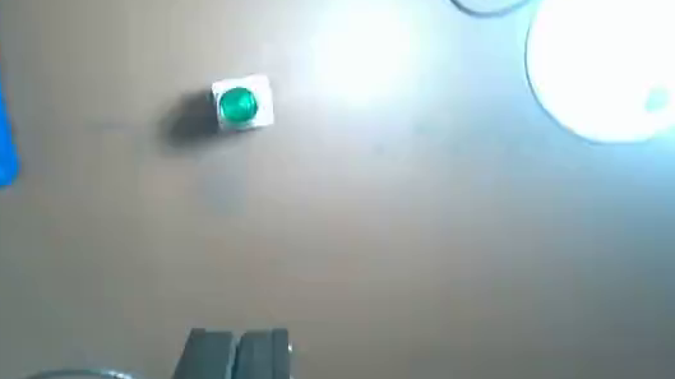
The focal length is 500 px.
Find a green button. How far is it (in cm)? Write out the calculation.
Position in the image: (236, 105)
Endpoints: (220, 105), (257, 105)
Size in the image = 257 − 220 = 37 px
Actual size ≈ 2.2 cm
Depth = focal length × actual size / size in the image = 500 × 2.2 / 37 = 29.7 cm
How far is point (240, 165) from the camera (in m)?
0.380
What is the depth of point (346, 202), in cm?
38.6
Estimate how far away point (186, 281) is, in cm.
40.3
